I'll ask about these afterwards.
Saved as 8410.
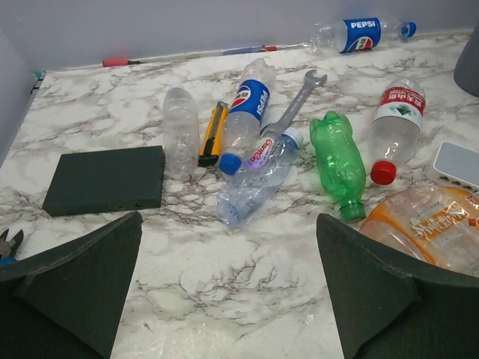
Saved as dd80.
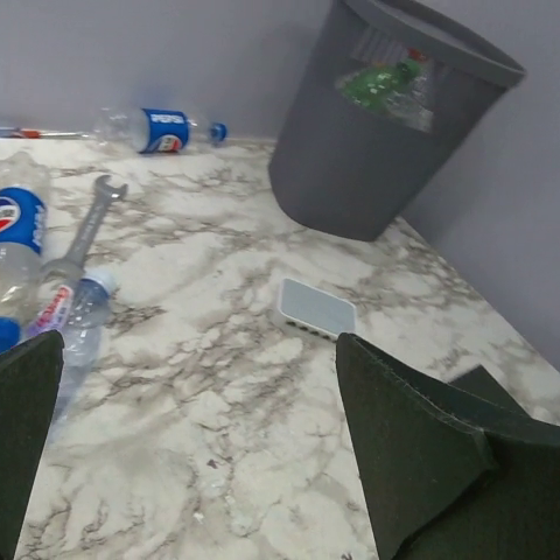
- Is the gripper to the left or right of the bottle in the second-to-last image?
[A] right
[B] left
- [B]
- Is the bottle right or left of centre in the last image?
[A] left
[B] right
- [A]
